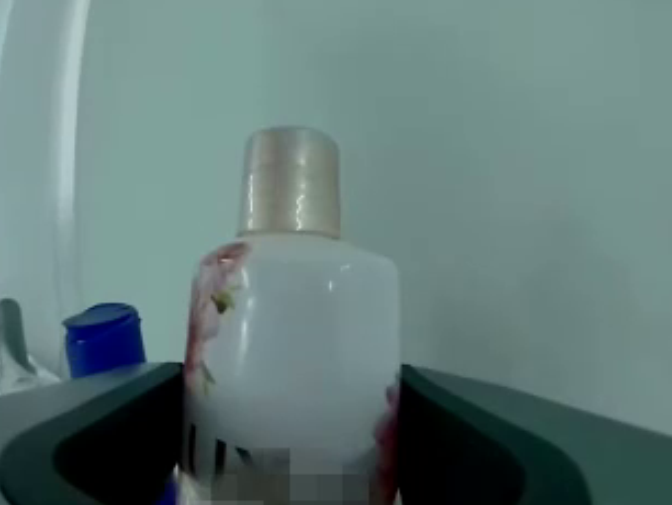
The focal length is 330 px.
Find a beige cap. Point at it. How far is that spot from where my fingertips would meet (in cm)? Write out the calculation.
Where the fingertips would meet: pixel (269, 363), depth ≈ 10.7 cm
Beige cap: pixel (290, 163), depth ≈ 8.8 cm
Ahead = object depth − fingertip depth = 8.8 − 10.7 = -1.9 cm
Right of the fingertips ≈ 0.7 cm
Down from the fingertips ≈ -6.5 cm
Distance = √(ahead² + right² + down²) = √((-1.9)² + 0.7² + (-6.5)²) = 6.8 cm
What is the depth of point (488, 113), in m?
0.21
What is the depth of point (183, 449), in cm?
7.4
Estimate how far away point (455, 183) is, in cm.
21.9
